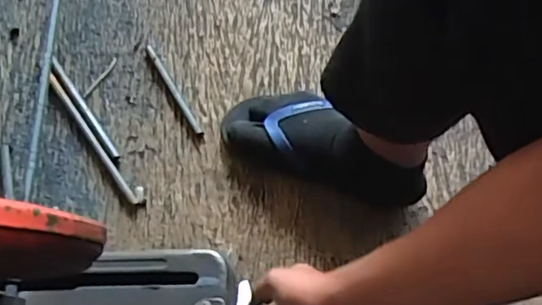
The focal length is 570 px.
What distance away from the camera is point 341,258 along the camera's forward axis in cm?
69.5

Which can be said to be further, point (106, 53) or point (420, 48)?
point (106, 53)

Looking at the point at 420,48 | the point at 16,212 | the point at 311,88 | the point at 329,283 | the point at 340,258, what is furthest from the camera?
the point at 311,88

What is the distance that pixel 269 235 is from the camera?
2.332ft

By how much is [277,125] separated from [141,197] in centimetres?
19.4

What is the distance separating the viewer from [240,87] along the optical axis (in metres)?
0.78

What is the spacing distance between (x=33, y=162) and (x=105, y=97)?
0.13m

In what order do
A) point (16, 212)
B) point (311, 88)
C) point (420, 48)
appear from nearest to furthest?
point (16, 212), point (420, 48), point (311, 88)

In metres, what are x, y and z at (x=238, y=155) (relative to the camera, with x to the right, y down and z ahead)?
(-0.041, 0.004, 0.724)

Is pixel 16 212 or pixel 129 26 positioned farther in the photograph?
pixel 129 26

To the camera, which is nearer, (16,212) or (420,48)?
(16,212)

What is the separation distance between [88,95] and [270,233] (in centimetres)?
31.3

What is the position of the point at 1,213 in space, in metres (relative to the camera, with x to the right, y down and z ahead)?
(-0.153, 0.035, 0.323)

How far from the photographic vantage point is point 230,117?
2.419 feet

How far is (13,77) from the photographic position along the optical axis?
0.79 m

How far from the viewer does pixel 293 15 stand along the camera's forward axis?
0.82 m

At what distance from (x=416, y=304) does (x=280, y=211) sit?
0.998 feet

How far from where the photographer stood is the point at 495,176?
381 millimetres

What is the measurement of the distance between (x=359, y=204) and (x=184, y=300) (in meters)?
0.24

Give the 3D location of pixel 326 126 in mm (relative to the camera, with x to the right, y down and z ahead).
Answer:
(66, -31, 679)

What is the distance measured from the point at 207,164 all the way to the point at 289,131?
0.12 metres

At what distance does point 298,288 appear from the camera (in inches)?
20.01

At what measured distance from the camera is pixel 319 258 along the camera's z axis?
0.70 meters
